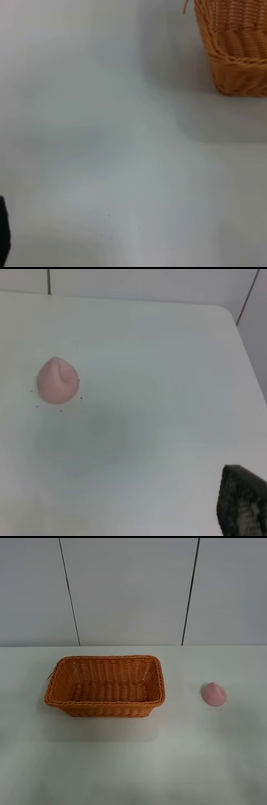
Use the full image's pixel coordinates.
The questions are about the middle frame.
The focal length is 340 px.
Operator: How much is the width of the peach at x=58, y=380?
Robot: The real-world width of the peach at x=58, y=380 is close to 0.065 m.
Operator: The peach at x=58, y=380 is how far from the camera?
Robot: The peach at x=58, y=380 appears at a camera distance of 0.482 m.
